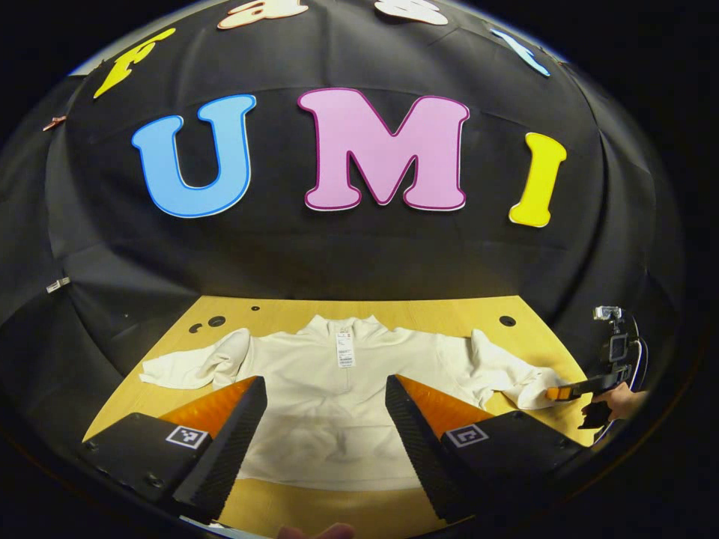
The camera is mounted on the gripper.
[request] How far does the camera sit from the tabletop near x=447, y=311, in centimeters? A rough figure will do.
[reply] 66
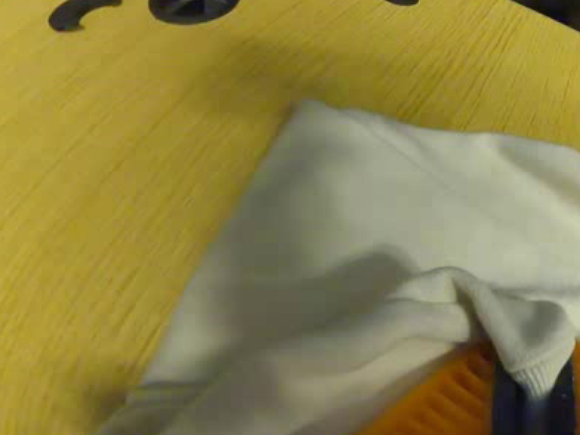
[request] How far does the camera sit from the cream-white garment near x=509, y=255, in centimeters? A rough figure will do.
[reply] 16
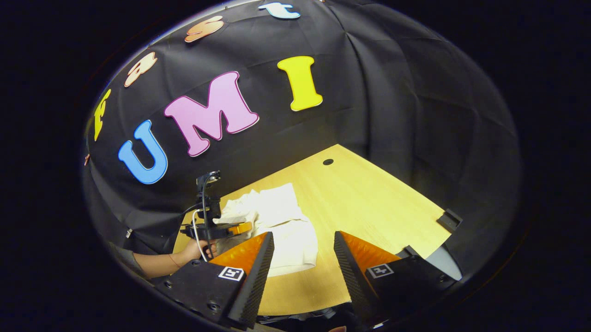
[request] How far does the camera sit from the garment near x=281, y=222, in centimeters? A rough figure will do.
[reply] 44
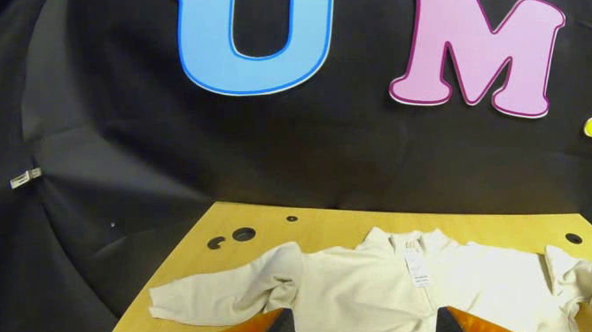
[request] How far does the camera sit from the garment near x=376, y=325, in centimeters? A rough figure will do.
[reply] 35
